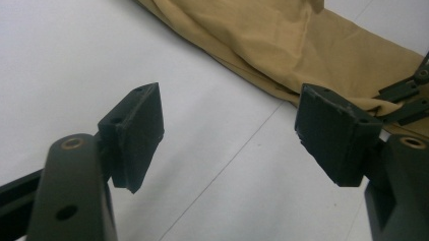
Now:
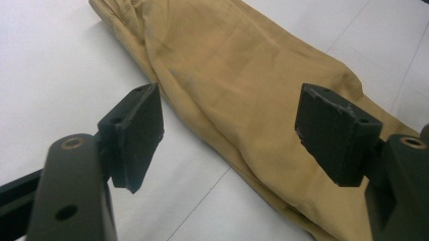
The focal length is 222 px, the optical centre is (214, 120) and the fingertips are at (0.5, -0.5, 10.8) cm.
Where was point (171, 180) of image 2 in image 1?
[171, 170]
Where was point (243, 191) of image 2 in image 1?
[245, 183]
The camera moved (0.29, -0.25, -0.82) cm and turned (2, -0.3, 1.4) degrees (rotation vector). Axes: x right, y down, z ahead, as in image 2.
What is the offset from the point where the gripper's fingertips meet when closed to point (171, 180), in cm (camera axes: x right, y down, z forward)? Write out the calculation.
Match in image 1: (171, 170)
Lens distortion: small
Corrected for the turn = (171, 170) rotated by (-2, 0.3, -1.4) degrees = (173, 179)
Shift in x = 173 - 171 = 2 px, too small to triangulate
Depth by eye ≈ 15.5 cm
Right of the camera = (x - centre x) * depth / focal length = (171 - 214) * 15.5 / 222 = -3.0 cm
Down from the camera = (y - centre y) * depth / focal length = (180 - 120) * 15.5 / 222 = 4.2 cm
Offset = (right, down, depth) - fingertips = (-3.0, 4.2, 15.5) - (0.5, -0.5, 10.8) = (-3.5, 4.7, 4.7) cm
Is that point where the fingertips would close? no
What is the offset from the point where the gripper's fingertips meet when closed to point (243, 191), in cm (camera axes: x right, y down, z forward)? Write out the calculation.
Match in image 1: (245, 183)
Lens distortion: small
Corrected for the turn = (245, 183) rotated by (-2, 0.3, -1.4) degrees = (248, 191)
Shift in x = 248 - 243 = 5 px, too small to triangulate
Depth by eye ≈ 16.2 cm
Right of the camera = (x - centre x) * depth / focal length = (243 - 214) * 16.2 / 222 = 2.1 cm
Down from the camera = (y - centre y) * depth / focal length = (191 - 120) * 16.2 / 222 = 5.2 cm
Offset = (right, down, depth) - fingertips = (2.1, 5.2, 16.2) - (0.5, -0.5, 10.8) = (1.6, 5.7, 5.4) cm
Is that point where the fingertips would close? no
